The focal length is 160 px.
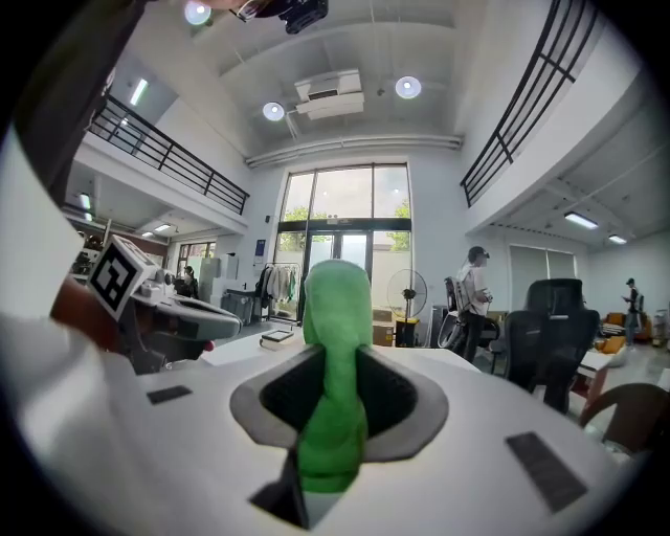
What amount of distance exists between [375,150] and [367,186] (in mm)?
1139

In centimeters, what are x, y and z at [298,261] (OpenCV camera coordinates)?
(-108.9, -12.0, 398.5)

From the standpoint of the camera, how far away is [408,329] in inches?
103.56

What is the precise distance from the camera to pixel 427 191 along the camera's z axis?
329.8cm

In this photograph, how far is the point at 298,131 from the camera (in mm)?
3817

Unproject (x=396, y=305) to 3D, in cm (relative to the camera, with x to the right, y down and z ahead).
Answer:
(116.7, 83.4, 319.2)

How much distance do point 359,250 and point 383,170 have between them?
95.76 inches

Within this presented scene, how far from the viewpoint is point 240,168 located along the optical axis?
12.990 ft

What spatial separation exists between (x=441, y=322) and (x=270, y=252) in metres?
4.134

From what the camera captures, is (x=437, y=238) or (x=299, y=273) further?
(x=299, y=273)

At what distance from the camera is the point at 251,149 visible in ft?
13.338

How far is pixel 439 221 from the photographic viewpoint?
3.137m

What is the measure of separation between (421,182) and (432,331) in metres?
3.339

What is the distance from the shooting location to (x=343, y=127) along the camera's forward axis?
12.605ft

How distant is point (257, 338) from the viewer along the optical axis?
2.653 ft

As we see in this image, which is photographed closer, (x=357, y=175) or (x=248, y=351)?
(x=248, y=351)

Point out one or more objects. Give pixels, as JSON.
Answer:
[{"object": "cloth", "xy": [337, 314]}]
